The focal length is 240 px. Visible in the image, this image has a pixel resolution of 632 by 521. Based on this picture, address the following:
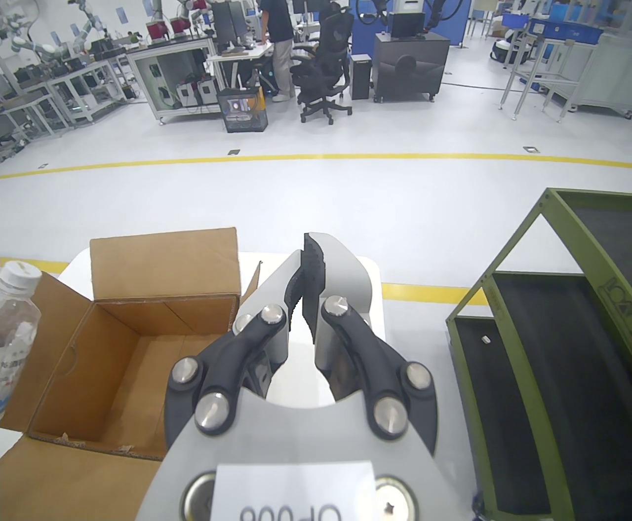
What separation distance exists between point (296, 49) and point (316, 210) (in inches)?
89.53

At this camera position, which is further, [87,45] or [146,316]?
[87,45]

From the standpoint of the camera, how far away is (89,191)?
7.396ft

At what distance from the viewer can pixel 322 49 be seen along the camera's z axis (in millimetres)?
2292

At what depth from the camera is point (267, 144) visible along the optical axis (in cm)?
255.2

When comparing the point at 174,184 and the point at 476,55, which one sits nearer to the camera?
the point at 174,184

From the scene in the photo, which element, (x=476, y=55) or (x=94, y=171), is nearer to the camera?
(x=94, y=171)

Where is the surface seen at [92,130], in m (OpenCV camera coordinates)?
(-3.352, -1.879, 3.462)

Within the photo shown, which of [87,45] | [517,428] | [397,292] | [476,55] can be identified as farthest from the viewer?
[476,55]

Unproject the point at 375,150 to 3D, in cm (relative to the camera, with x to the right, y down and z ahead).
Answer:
(67.3, -100.0, 230.7)

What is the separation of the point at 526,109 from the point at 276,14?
3.462 meters

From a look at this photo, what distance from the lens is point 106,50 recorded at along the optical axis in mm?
4115

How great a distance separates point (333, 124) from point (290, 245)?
196.3 centimetres

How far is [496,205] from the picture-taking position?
165.8cm

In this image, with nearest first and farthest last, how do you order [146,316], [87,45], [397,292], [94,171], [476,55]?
1. [146,316]
2. [397,292]
3. [94,171]
4. [87,45]
5. [476,55]

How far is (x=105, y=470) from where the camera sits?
255mm

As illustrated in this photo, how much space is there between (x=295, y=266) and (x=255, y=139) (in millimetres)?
2899

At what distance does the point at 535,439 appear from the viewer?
486 mm

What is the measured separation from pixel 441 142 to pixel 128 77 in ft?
19.957

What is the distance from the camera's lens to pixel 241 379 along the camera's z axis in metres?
0.069

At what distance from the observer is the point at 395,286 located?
4.201 ft

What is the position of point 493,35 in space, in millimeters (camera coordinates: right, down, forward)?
(4647, -5383, 5194)

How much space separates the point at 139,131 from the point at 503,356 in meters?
4.391
